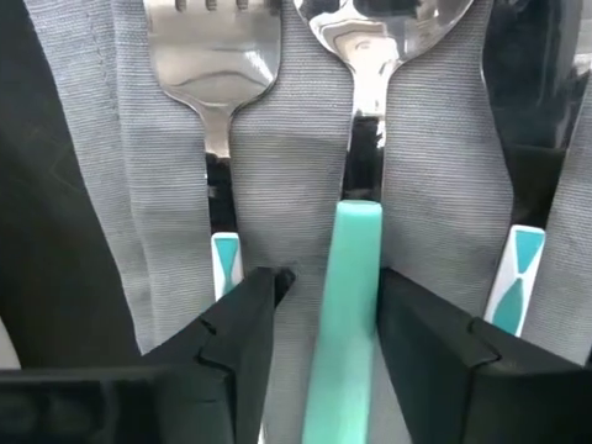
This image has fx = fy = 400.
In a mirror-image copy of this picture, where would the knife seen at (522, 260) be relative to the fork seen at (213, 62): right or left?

left

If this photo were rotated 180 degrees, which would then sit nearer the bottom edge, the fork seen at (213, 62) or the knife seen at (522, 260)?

the fork

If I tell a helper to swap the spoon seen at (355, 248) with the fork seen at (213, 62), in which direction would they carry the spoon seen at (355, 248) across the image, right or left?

left

